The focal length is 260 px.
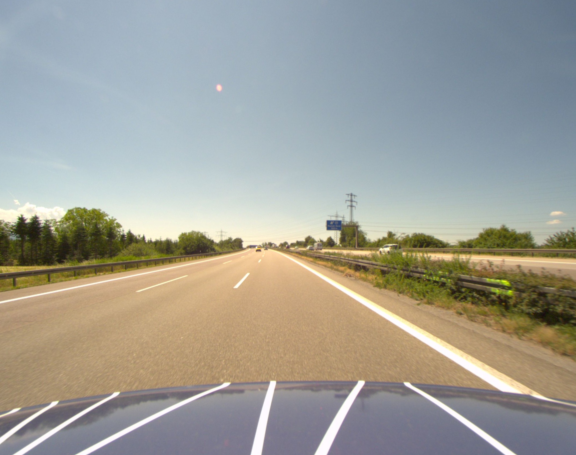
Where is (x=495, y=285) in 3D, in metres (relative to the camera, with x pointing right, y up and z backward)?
(4.51, -1.28, -5.89)

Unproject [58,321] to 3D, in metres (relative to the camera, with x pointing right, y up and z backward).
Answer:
(-5.72, -2.34, -5.97)

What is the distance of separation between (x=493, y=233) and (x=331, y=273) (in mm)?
30602

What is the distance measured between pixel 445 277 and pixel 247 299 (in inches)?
228

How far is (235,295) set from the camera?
8.89 metres

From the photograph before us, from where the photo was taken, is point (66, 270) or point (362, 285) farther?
point (66, 270)

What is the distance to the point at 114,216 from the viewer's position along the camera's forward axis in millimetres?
58343

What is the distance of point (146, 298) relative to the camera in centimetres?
880

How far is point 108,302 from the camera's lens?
8.18 m

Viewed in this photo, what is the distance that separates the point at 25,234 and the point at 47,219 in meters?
4.21

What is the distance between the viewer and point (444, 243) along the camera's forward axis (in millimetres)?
48443

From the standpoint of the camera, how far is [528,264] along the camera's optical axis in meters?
17.8

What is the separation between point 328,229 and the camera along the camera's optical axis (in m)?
73.3

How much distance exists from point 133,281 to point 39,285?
496 centimetres

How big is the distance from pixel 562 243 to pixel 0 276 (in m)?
41.2

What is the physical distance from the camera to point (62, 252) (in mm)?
45401

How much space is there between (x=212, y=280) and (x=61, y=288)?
284 inches

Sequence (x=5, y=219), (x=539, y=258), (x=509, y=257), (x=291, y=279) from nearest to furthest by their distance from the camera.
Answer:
(x=291, y=279)
(x=539, y=258)
(x=509, y=257)
(x=5, y=219)

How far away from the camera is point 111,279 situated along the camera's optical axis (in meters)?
15.6

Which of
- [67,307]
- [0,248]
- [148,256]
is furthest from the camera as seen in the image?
[0,248]

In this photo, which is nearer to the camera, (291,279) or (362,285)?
(362,285)

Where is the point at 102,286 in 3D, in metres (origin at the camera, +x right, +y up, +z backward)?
(-9.31, -2.94, -12.24)

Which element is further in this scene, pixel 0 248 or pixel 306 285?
pixel 0 248
